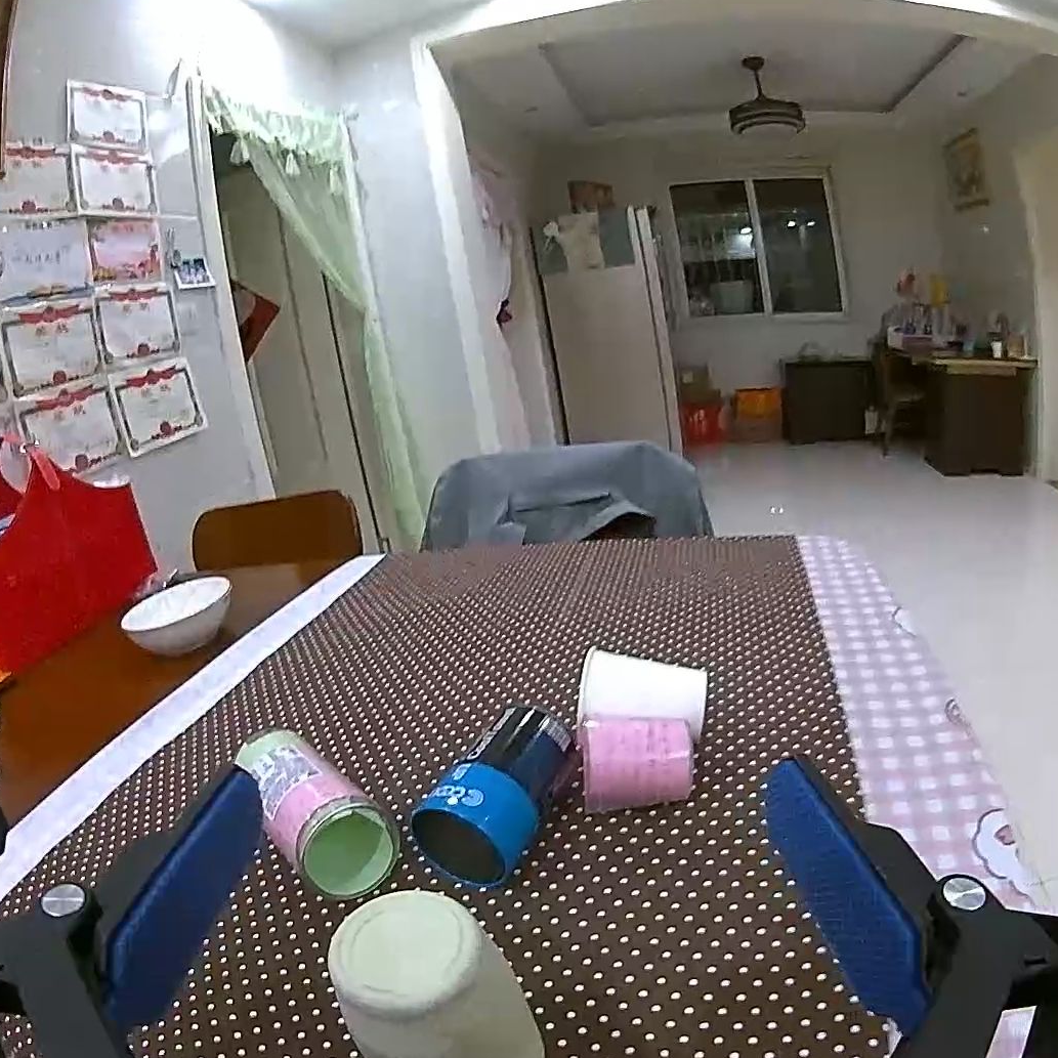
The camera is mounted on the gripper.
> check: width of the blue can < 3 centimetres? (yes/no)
No.
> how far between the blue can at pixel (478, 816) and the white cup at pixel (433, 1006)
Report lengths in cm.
Looks like 14.6 centimetres.
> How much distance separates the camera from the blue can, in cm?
Maybe 32.2 centimetres.
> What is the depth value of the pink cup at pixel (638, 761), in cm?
Approximately 36.2 centimetres.
